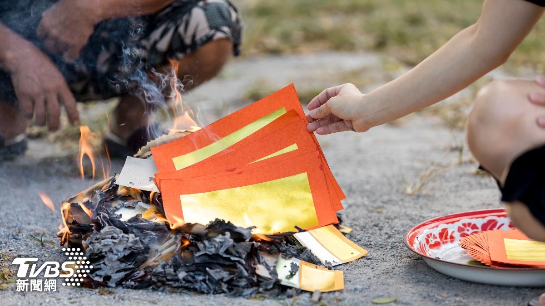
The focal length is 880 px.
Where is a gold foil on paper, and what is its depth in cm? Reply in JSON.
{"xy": [256, 205], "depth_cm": 175.6}
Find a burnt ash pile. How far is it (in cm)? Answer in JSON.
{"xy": [169, 245], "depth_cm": 163.5}
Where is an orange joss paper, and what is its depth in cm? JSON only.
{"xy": [234, 135], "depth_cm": 182.4}
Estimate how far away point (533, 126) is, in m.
1.450
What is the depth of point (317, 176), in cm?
179.8
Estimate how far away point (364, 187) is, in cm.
227.4
